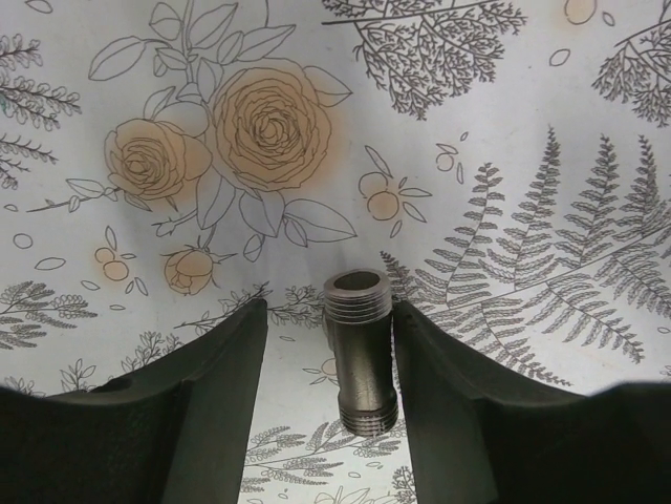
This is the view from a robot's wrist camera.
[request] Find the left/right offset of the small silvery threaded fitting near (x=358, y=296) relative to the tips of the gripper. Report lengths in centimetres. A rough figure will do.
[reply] 1 right
